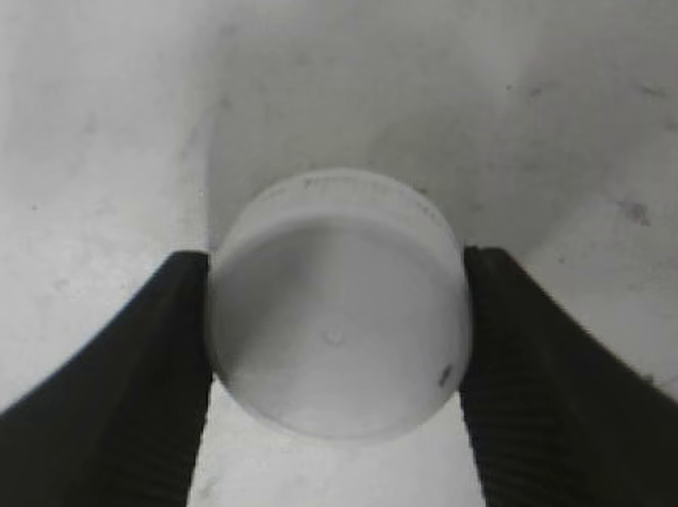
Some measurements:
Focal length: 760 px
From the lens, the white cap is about 4 inches away.
